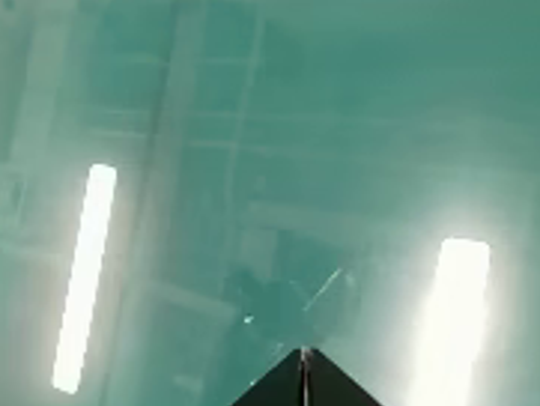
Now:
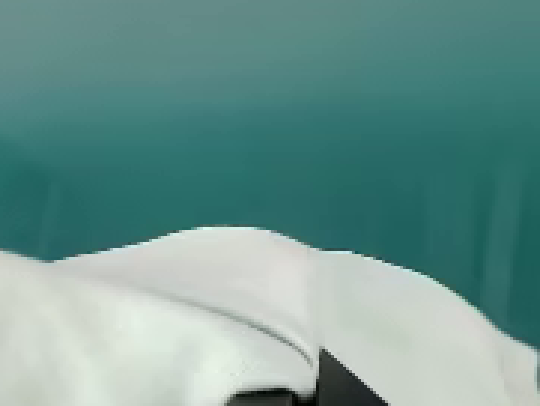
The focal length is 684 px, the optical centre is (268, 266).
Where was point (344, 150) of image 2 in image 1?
[471, 102]
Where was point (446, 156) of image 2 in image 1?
out of view
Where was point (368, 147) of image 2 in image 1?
[507, 100]
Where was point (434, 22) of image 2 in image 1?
out of view
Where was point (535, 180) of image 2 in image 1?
out of view
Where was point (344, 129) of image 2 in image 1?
[475, 68]
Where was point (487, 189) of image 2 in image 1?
out of view
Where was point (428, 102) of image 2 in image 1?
out of view
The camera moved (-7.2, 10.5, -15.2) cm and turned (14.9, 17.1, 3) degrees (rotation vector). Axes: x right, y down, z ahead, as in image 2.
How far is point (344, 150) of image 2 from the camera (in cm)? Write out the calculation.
Match in image 1: (471, 102)
Lens distortion: small
Without the rotation = (471, 102) rotated by (-14.9, -17.1, -3) degrees = (254, 282)
Disparity in y = 282 − 150 = 132 px
Pixels from centre = 282 − 266 = 16 px
Depth = (focal length × move down − pixels from centre × move ahead) ÷ disparity = (684 × 10.5 − 16 × (-15.2)) ÷ 132 = (7182 − (-243.2)) ÷ 132 = 7425.2 ÷ 132 = 56.3 cm
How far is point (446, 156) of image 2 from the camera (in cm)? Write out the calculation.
Match in image 1: out of view, so can't triangulate
Depth ≈ 53.5 cm
